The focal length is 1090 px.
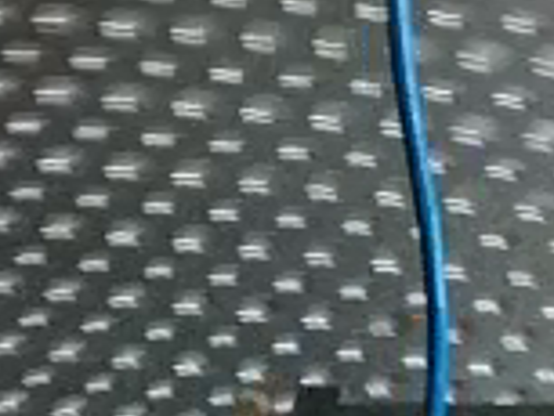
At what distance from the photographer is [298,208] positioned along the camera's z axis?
0.32m

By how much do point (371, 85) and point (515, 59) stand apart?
0.04 meters

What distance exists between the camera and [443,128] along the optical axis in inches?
11.91

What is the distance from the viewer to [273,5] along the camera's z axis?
1.008 feet

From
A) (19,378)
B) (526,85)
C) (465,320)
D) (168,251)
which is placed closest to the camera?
(526,85)

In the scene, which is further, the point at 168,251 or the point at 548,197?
the point at 168,251

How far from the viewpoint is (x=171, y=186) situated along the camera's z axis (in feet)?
1.08

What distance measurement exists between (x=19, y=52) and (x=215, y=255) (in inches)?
3.08

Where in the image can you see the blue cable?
(421, 179)

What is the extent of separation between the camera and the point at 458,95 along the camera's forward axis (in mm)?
300

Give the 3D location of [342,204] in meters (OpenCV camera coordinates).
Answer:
(0.019, -0.001, 0.316)

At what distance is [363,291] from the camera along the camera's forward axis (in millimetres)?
323

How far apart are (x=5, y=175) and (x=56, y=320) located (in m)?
0.05

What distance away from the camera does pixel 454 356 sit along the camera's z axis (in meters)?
0.32

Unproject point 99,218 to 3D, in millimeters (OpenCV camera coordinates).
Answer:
(-52, 4, 338)

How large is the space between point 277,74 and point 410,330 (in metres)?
0.08

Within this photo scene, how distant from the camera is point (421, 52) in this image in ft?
0.98
